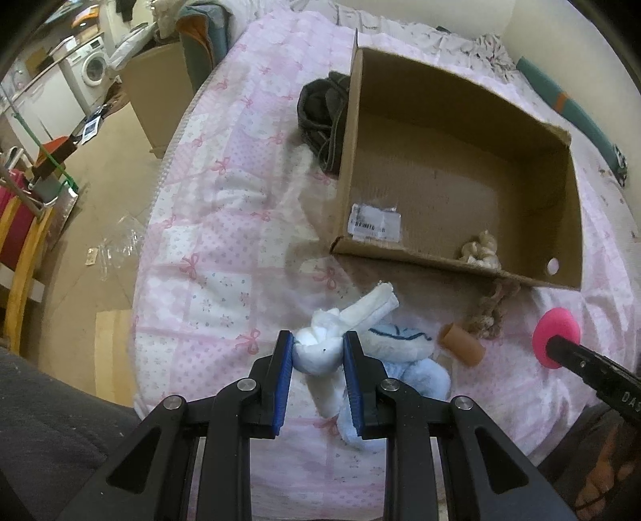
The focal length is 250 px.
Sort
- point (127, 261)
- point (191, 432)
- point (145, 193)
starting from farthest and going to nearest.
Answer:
point (145, 193) → point (127, 261) → point (191, 432)

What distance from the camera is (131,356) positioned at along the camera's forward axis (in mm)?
174

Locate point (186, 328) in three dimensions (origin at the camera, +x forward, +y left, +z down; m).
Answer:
(0.186, 0.116, 0.057)

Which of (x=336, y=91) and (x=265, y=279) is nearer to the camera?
(x=265, y=279)

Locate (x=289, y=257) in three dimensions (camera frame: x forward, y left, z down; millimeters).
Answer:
(216, 27, -2)

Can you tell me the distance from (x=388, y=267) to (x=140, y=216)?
3.337 feet

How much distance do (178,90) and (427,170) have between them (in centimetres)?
75.3

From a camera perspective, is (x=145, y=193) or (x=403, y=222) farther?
(x=145, y=193)

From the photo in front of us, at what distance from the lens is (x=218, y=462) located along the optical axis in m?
0.040

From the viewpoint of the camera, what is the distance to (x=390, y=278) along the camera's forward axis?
0.223 meters

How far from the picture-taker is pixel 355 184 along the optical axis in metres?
0.252

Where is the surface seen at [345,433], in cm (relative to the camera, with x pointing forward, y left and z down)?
(13.8, -1.8, 11.7)

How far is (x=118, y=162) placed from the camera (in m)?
0.947

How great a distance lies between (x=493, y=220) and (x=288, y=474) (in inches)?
13.52

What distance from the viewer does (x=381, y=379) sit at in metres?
0.078

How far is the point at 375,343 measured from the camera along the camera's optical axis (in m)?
0.164

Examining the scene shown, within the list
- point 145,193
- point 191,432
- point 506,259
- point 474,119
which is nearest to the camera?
point 191,432

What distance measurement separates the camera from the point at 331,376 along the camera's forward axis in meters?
0.112

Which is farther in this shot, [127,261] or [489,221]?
[127,261]

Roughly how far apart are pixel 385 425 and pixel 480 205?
11.35 inches

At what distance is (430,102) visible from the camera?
0.210 metres

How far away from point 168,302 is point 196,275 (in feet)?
0.125

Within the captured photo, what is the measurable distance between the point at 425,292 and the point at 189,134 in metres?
0.376
